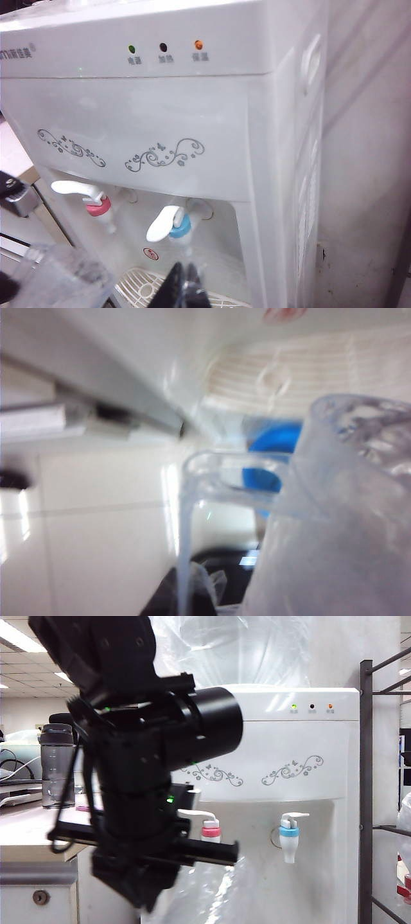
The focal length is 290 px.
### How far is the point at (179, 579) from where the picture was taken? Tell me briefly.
I'd estimate 3.5 inches.

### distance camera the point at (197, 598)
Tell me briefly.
Roughly 3.2 inches from the viewpoint.

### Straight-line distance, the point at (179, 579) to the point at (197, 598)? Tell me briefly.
roughly 0.4 inches

